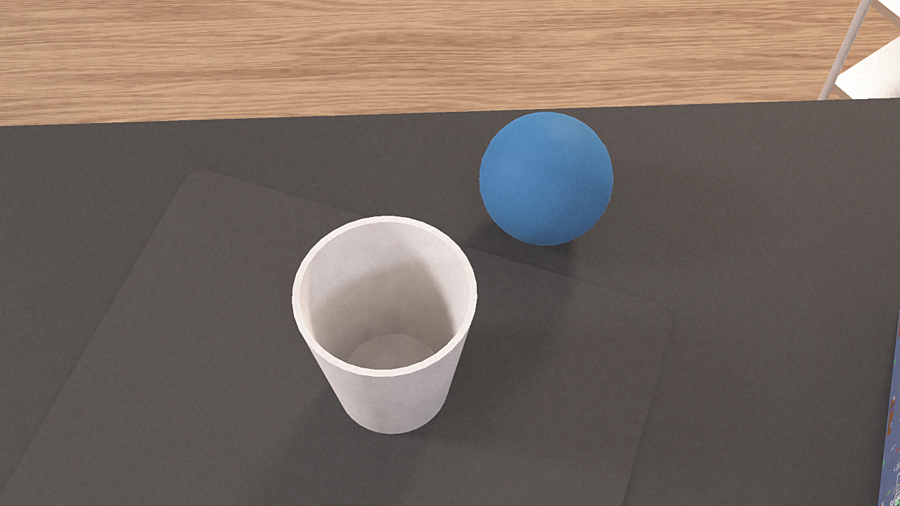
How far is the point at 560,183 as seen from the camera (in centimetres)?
52.8

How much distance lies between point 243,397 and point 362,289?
0.080m

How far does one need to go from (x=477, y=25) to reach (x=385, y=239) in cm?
132.5

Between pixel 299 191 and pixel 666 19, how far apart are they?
1.296 metres

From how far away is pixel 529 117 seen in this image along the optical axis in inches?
21.59

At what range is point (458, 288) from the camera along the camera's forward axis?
1.584 feet

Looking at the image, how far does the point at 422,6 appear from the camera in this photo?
178.7cm

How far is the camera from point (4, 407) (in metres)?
0.531

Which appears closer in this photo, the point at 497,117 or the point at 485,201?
the point at 485,201

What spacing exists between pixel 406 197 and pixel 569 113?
0.106 meters

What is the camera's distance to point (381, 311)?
1.740ft

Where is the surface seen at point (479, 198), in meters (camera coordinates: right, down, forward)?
(0.015, -0.029, 0.595)

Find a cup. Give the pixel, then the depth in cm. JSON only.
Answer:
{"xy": [386, 318], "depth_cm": 53.5}

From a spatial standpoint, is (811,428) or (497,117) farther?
(497,117)

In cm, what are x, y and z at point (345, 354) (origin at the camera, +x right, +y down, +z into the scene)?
(-5.0, 4.8, 53.3)

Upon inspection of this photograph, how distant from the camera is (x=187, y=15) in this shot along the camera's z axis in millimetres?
1777

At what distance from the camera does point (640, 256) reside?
1.889 ft

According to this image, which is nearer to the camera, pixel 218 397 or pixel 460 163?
pixel 218 397
